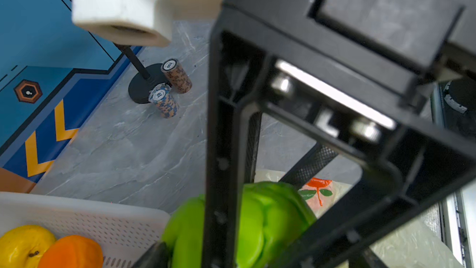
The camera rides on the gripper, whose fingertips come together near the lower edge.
The green fruit seen at (x=276, y=215) or the yellow fruit seen at (x=13, y=257): which one is nearer the fingertips?
Answer: That's the green fruit.
Is the white basket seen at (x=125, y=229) left or right of the robot hand?
Answer: Left!
Does pointing the jaws straight at the orange seen at (x=70, y=264) require an upward or a downward shift in the gripper camera image?
Answer: Shift down, then it points at the orange seen at (x=70, y=264).
How far to the left or right of where the gripper is pointing is the orange seen at (x=70, y=264)?
Answer: Something like 25.1 cm left.
How far must the end effector move forward until its tips are level with the white basket?
Answer: Approx. 16.2 cm.
Along the approach axis, how far is the orange seen at (x=70, y=264) ahead of the jaws?
Answer: It's 14.9 cm.
